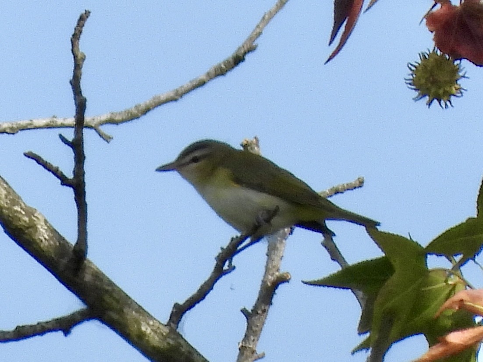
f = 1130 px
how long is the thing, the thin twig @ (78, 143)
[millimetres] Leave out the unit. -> 140
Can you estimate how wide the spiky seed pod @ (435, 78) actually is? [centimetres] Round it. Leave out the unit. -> 3
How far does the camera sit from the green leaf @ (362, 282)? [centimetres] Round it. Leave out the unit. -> 56
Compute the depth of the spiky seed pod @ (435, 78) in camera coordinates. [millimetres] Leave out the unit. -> 640
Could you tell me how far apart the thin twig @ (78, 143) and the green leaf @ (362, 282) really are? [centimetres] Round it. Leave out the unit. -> 18
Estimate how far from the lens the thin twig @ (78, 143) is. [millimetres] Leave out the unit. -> 635
